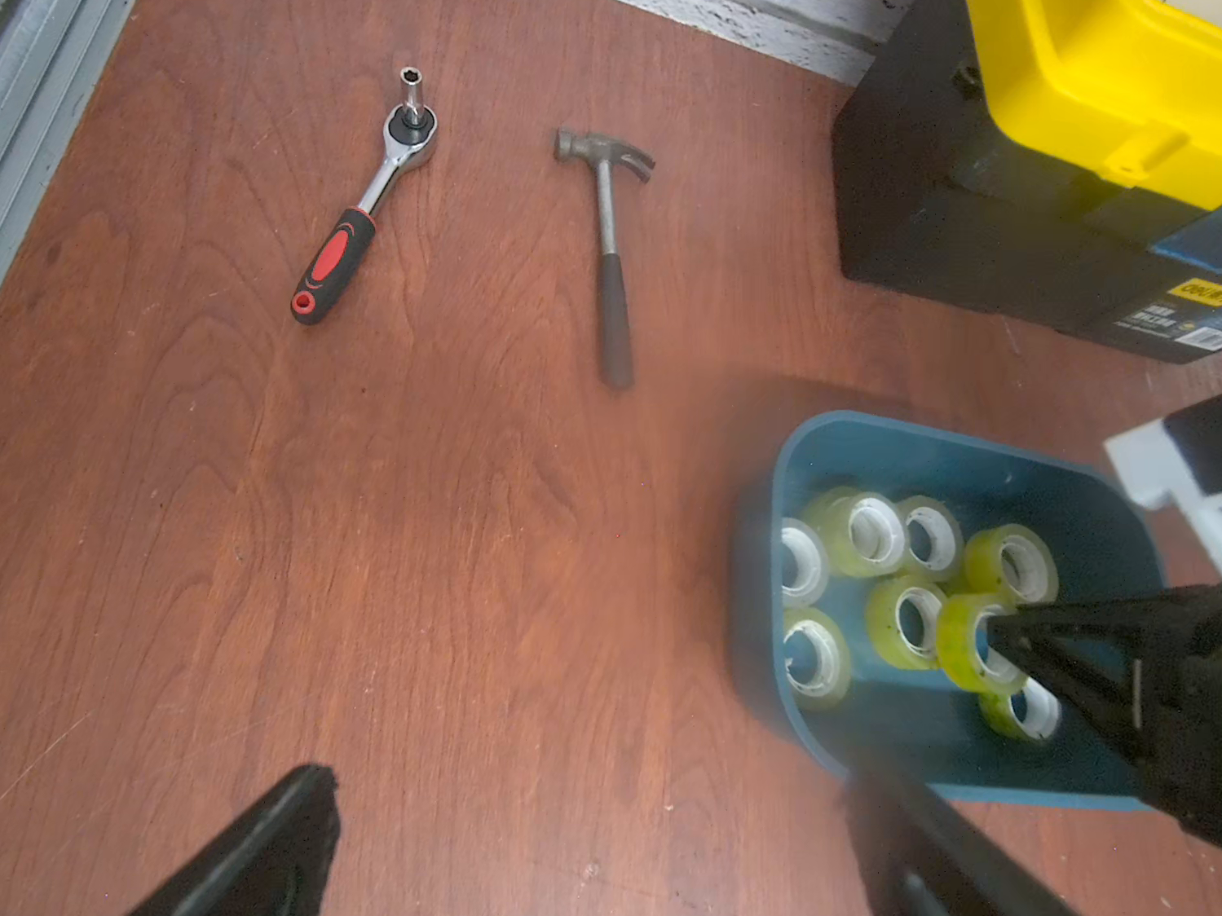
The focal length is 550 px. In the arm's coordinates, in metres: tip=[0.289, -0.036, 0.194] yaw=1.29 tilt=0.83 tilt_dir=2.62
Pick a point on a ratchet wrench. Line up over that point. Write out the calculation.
Ratchet wrench: at (359, 217)
Spot straight below the gripper: (503, 705)
Gap right in the image: about -0.093 m
Gap up in the image: about 0.235 m
Image right, in the arm's axes = (cos(yaw), sin(yaw)) = (cos(1.29), sin(1.29)) = (0.277, 0.961)
Image up, in the arm's axes = (-sin(yaw), cos(yaw)) = (-0.961, 0.277)
Move = gap right * image right + gap up * image up = -0.093 * (0.277, 0.961) + 0.235 * (-0.961, 0.277) = (-0.252, -0.024) m
Goal = tip + move = (0.289, -0.036) + (-0.252, -0.024) = (0.037, -0.060) m
Distance to move = sqrt((-0.252)^2 + (-0.024)^2) = 0.253 m
Already lined up (within 0.02 m)? 0.253 >= 0.02, so no
